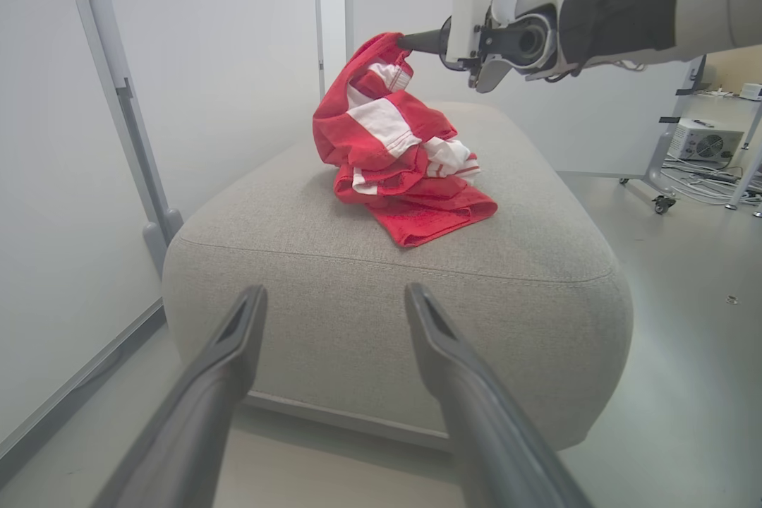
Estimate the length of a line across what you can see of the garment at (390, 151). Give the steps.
True size: about 21.8 cm
Edge pixels: (341, 71), (442, 235)
Size in pixels = sqrt((442 - 341)^2 + (235 - 71)^2) = 193 px
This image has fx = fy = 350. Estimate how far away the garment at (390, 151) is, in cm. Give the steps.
Distance from the camera = focal length * true size / size in pixels = 350 * 21.8 / 193 = 39.5 cm
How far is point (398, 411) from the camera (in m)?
0.423
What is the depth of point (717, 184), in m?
1.385
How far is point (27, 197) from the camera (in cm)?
47.9
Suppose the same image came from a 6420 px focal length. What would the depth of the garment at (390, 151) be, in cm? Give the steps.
Distance from the camera = focal length * true size / size in pixels = 6420 * 21.8 / 193 = 725.2 cm
